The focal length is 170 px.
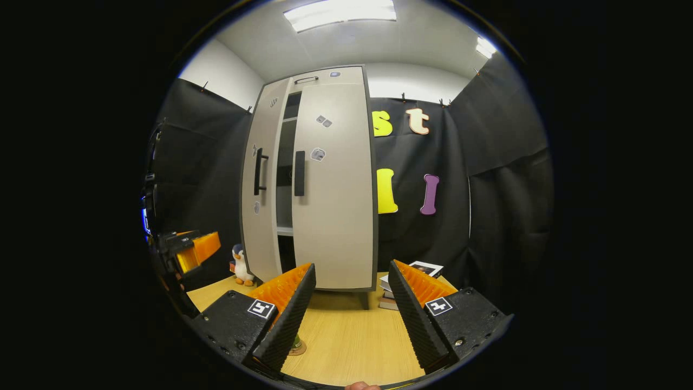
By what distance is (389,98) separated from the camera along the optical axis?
963 millimetres

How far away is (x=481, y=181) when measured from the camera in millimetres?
768

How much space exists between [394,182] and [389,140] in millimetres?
341

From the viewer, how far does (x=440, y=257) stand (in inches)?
40.82

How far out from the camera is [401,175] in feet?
3.296

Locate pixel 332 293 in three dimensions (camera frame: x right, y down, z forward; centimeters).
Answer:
(-6.1, 40.0, 59.0)

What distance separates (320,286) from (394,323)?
0.923ft

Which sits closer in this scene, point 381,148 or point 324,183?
point 324,183

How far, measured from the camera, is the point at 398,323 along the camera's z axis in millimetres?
363

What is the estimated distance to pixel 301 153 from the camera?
1.408 feet

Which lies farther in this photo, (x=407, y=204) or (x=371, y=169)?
(x=407, y=204)

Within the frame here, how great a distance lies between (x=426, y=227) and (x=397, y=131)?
79.0 centimetres

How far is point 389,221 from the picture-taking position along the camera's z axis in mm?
1028

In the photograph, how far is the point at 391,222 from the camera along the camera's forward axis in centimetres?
102.9

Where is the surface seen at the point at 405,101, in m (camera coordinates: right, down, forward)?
(0.465, -0.963, 0.952)

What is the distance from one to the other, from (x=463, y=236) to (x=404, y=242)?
0.490m

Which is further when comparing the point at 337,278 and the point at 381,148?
the point at 381,148

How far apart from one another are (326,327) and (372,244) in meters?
0.340

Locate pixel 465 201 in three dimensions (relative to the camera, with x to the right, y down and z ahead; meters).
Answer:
(0.874, -0.053, 0.956)

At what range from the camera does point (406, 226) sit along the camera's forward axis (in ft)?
3.396

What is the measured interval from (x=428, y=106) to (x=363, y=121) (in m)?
1.023
